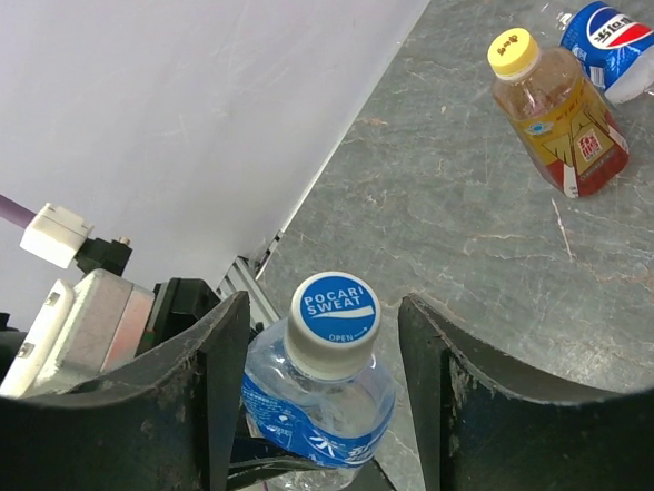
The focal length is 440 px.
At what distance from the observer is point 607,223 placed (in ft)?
1.27

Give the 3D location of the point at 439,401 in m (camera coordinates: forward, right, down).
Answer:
(0.097, 0.026, 0.035)

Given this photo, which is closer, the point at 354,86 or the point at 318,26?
the point at 318,26

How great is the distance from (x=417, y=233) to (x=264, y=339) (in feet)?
1.26

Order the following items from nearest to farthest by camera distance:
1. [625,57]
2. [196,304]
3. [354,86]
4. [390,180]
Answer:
[196,304] < [625,57] < [390,180] < [354,86]

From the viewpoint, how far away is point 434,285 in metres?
0.49

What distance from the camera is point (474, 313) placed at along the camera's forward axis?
44.9 cm

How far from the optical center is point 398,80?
64.3cm

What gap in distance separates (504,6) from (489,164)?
0.723 feet

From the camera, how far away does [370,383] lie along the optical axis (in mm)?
172

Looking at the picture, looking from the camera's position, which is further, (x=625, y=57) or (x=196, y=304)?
(x=625, y=57)

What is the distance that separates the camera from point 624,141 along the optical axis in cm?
37.3

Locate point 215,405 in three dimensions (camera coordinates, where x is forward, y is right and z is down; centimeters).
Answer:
(10.2, -2.6, 3.8)

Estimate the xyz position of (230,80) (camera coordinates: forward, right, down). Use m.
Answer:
(0.638, -0.140, -0.240)

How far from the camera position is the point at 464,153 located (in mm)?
520

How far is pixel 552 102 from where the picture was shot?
1.006ft

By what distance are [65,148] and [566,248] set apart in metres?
0.61

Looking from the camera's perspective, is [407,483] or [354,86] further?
[354,86]

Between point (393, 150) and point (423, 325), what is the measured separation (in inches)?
20.40

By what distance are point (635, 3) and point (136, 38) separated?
0.56 meters

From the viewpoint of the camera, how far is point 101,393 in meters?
0.07

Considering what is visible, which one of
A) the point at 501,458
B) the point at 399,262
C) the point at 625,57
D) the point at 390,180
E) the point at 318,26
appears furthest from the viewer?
the point at 318,26

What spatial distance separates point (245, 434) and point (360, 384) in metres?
0.10
